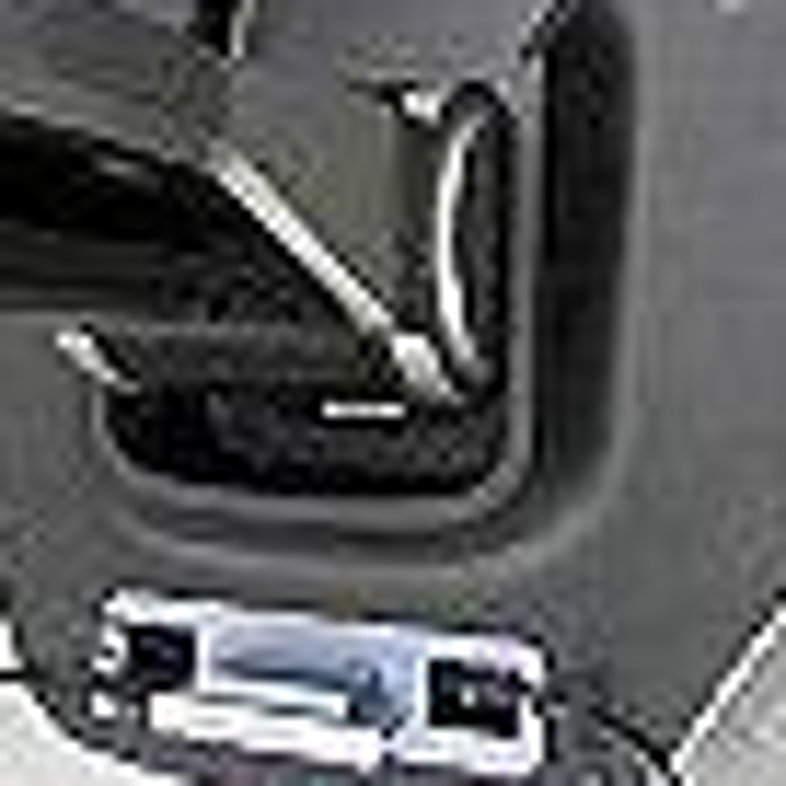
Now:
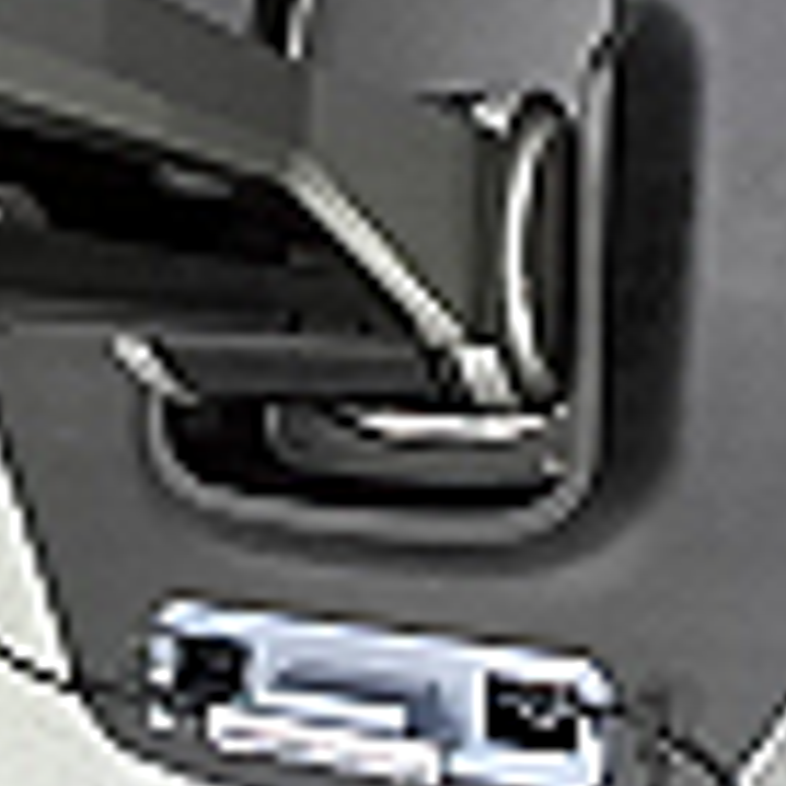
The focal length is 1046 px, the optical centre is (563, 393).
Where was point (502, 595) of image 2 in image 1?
[441, 581]
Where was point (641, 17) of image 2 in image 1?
[574, 9]
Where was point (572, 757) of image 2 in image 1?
[513, 738]
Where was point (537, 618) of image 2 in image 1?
[475, 604]
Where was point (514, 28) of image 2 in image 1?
[451, 20]
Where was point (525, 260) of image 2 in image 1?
[456, 248]
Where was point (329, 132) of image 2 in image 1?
[249, 120]
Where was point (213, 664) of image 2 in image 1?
[158, 653]
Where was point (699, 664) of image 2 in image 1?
[633, 646]
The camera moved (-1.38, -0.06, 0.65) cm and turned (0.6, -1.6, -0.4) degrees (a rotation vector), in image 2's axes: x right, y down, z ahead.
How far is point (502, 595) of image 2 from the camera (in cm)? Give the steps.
Match in image 1: (441, 581)
Lens distortion: small
Corrected for the turn = (441, 581) rotated by (-0.6, 1.6, 0.4) degrees = (469, 591)
Parallax in x = 469 - 502 = -33 px
Pixels from centre = 469 - 563 = -94 px
Depth = (focal length × move right - pixels from centre × move ahead) / parallax = (1046 × (-1.38) - (-94) × 0.65) / (-33) = (-1443.48 - (-61.1)) / (-33) = -1382.38 / (-33) = 41.9 cm
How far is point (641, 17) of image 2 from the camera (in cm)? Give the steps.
Match in image 1: (574, 9)
Lens distortion: small
Corrected for the turn = (574, 9) rotated by (-0.6, 1.6, 0.4) degrees = (606, 21)
Parallax in x = 606 - 641 = -35 px
Pixels from centre = 606 - 563 = 43 px
Depth = (focal length × move right - pixels from centre × move ahead) / parallax = (1046 × (-1.38) - 43 × 0.65) / (-35) = (-1443.48 - 27.95) / (-35) = -1471.43 / (-35) = 42.0 cm
